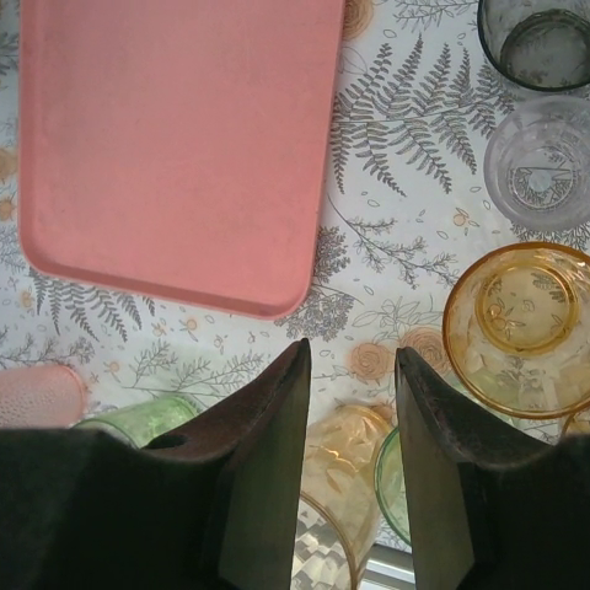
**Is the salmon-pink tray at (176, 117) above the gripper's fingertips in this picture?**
Yes.

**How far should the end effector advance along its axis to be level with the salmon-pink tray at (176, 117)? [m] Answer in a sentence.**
Along where the gripper points, the separation between its tips and the salmon-pink tray at (176, 117) is 0.250 meters.

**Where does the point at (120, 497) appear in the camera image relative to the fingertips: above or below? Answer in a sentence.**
In the camera image, the point at (120, 497) is below the fingertips.

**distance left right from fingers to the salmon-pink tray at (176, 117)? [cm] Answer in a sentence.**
The left/right displacement of the salmon-pink tray at (176, 117) relative to the tool tip is 13.5 centimeters left.

